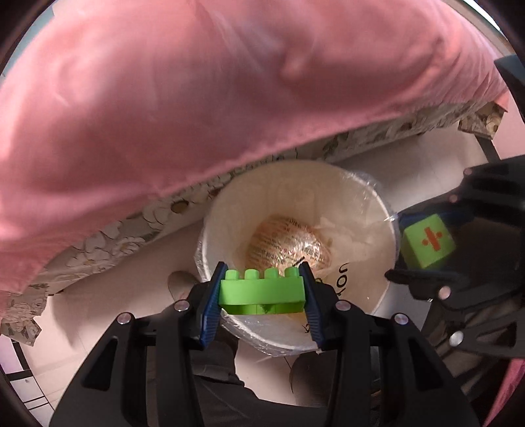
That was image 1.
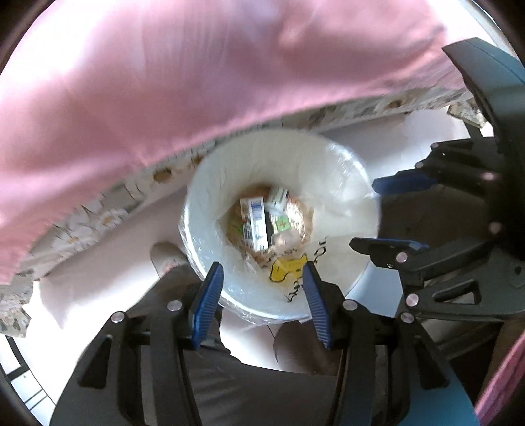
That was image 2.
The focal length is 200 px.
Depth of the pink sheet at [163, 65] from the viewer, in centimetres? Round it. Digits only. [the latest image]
6
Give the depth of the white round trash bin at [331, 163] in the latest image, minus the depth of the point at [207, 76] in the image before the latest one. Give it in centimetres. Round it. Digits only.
19
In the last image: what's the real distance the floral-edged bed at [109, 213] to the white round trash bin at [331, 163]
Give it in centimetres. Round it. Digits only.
30
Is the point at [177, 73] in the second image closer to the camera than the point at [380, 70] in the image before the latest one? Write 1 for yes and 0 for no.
1
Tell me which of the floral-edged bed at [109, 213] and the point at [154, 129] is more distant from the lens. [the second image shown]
floral-edged bed at [109, 213]
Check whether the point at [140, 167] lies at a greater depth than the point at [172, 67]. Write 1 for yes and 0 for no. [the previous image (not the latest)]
1
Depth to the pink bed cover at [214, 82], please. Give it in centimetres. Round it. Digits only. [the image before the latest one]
8
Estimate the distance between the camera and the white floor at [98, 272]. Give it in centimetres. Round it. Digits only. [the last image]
46
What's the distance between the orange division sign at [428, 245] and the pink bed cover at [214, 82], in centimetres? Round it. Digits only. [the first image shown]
15
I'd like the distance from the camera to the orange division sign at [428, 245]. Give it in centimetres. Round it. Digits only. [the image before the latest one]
9
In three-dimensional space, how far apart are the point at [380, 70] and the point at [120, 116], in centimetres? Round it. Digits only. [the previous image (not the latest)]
17
